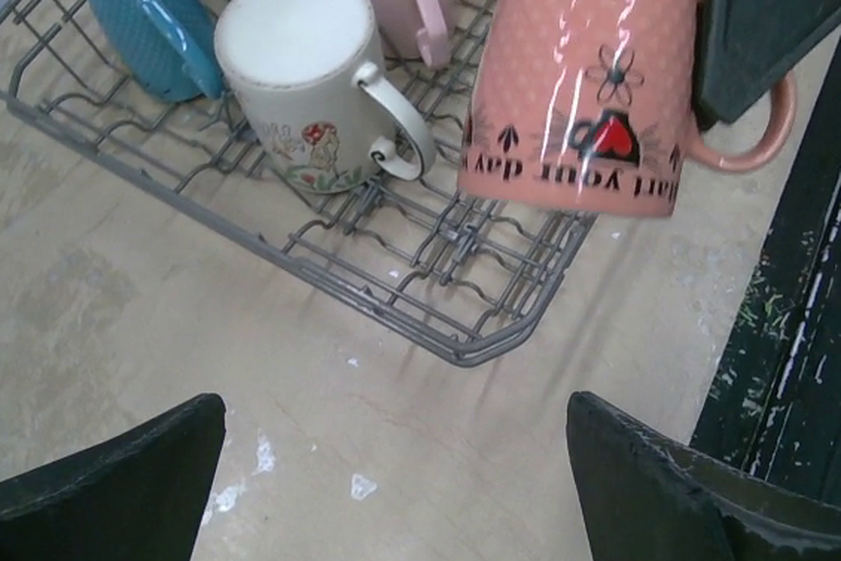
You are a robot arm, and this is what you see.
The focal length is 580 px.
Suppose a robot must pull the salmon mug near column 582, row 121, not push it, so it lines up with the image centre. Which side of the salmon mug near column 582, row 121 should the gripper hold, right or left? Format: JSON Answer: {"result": "left"}
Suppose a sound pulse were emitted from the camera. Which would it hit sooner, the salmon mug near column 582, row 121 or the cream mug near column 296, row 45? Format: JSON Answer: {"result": "the salmon mug"}
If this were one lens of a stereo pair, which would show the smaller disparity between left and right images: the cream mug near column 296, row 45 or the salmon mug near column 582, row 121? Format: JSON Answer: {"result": "the cream mug"}
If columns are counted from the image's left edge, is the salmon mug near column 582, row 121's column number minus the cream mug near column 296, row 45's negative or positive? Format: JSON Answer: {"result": "positive"}
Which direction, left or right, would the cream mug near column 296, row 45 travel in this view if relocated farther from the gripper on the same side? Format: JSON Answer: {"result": "left"}
